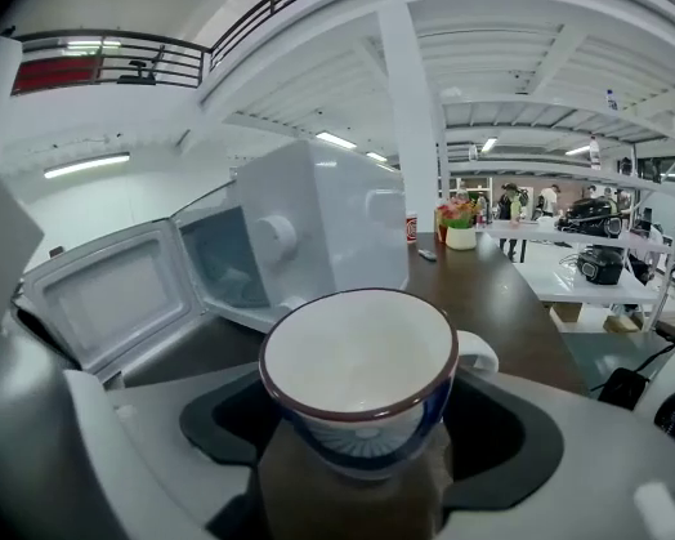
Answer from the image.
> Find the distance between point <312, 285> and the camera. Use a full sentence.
The camera sees point <312, 285> at a depth of 16.3 cm.
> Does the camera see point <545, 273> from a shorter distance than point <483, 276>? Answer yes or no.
no
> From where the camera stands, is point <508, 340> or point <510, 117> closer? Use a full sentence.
For point <508, 340> versus point <510, 117>, closer to the camera is point <508, 340>.
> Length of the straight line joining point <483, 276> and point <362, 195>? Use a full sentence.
A straight line from point <483, 276> to point <362, 195> would be 39.5 cm long.
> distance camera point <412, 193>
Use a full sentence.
Relative to the camera, point <412, 193> sits at a depth of 103.2 cm.
